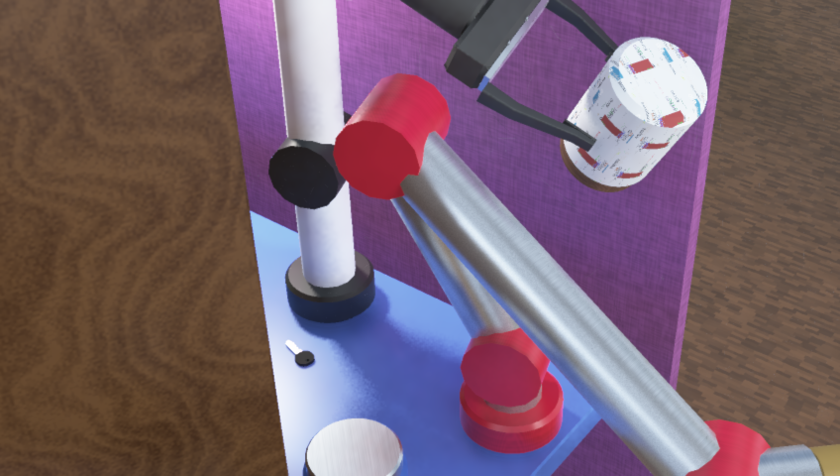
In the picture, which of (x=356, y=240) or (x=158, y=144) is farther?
(x=356, y=240)

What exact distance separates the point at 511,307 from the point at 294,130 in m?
0.318

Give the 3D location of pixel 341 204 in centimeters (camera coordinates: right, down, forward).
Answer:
(-7.8, -3.3, 112.9)

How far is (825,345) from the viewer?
225.5 centimetres

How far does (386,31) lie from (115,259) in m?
0.608

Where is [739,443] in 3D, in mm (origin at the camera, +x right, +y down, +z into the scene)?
(236, 152, 838)

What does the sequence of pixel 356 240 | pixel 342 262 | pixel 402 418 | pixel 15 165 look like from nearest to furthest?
pixel 15 165
pixel 402 418
pixel 342 262
pixel 356 240

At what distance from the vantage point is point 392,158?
888 millimetres

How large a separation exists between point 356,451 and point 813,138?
2284 mm

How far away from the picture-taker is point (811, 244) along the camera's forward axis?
8.273 ft

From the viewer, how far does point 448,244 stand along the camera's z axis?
0.895 m

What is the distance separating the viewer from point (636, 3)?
1001mm

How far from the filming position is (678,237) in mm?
1102

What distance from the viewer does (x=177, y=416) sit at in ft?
2.489

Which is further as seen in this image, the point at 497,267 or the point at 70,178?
the point at 497,267

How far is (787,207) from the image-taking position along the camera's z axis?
2637 millimetres

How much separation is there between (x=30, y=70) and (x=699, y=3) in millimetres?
587
